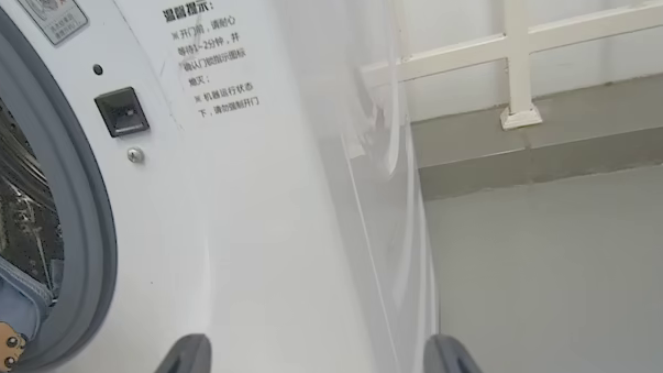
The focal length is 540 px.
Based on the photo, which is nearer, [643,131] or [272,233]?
[272,233]

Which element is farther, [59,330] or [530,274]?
[530,274]

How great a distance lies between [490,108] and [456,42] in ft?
0.558

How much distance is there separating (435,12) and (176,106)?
841 millimetres

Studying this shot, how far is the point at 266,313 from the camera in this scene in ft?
0.939

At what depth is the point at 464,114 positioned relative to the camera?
44.47 inches

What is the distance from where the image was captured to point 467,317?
2.390ft

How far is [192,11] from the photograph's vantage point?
221mm

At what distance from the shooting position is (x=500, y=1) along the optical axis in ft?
3.203

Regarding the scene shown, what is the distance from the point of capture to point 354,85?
339 millimetres

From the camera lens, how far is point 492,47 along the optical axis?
38.92 inches

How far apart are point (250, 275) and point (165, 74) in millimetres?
107

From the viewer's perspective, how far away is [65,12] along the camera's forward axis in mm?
248

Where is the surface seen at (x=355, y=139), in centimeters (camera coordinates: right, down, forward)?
(1.3, -2.6, 31.0)

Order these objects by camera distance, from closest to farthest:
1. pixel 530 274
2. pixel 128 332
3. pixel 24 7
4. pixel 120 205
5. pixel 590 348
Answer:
pixel 24 7
pixel 120 205
pixel 128 332
pixel 590 348
pixel 530 274

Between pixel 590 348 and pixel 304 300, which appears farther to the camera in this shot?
pixel 590 348

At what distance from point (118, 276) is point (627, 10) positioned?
94.9cm

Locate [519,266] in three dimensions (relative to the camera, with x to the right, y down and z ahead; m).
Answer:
(0.277, 0.119, 0.799)

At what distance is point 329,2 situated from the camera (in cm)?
30.5

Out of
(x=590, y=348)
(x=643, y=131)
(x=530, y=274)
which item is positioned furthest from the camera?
(x=643, y=131)

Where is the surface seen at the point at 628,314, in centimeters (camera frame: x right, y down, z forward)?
(36.8, 15.8, 66.7)

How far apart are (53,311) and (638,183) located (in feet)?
2.943

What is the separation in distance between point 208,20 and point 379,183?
0.609 ft
